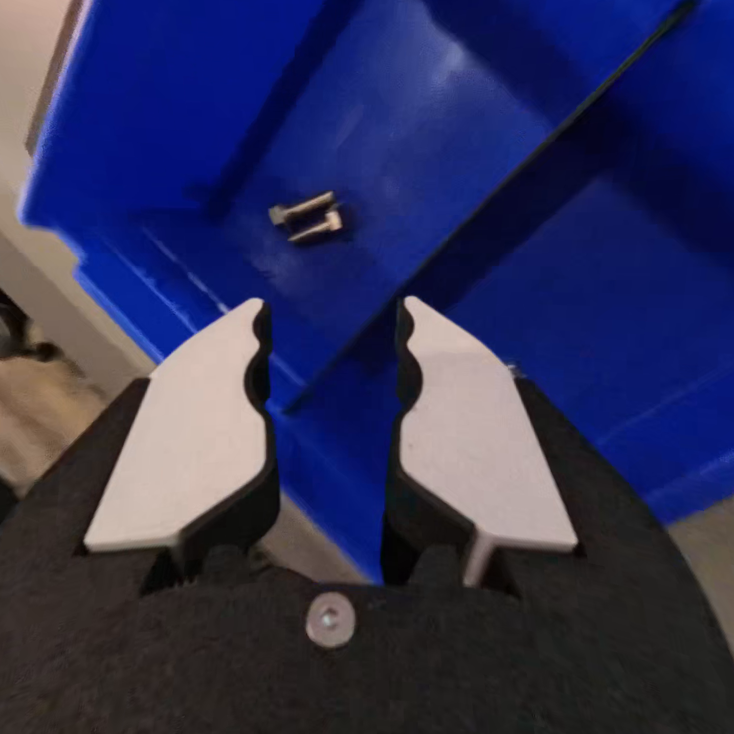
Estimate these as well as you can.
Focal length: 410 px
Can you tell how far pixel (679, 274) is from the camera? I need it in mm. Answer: Around 196 mm.
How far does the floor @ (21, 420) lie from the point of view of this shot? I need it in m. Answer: I'd estimate 1.655 m.
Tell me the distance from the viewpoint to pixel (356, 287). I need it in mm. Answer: About 239 mm from the camera.
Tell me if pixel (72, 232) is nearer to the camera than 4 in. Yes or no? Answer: no
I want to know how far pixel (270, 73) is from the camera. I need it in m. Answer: About 0.202 m.
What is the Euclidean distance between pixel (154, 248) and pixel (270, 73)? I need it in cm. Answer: Approximately 11.1 cm.
